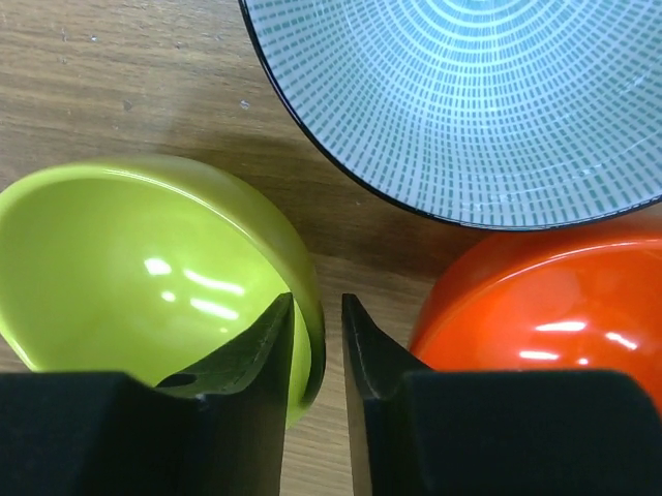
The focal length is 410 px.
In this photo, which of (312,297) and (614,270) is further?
(614,270)

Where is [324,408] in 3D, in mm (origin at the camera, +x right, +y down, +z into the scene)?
(-5, 86, 220)

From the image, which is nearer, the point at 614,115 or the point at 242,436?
the point at 242,436

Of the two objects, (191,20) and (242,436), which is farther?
(191,20)

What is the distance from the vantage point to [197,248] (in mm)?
166

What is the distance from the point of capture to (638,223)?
9.4cm

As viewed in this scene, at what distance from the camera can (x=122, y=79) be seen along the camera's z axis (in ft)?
0.476

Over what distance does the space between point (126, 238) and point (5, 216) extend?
49 millimetres

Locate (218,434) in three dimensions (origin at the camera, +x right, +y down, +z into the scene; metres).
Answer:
(-0.017, 0.028, 0.061)

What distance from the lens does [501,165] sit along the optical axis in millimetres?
101

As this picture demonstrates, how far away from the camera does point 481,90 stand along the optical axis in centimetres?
11.3

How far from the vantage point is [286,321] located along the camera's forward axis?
12.5cm

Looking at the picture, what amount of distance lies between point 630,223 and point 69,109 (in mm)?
187

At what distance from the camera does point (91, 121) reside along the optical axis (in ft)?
0.509

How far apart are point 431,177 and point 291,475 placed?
0.235 meters

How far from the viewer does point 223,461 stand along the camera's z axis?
0.065 meters

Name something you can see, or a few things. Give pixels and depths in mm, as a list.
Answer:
- pale teal bowl (465, 93): 113 mm
- orange table bowl (548, 310): 155 mm

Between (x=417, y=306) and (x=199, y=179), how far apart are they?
10.9cm
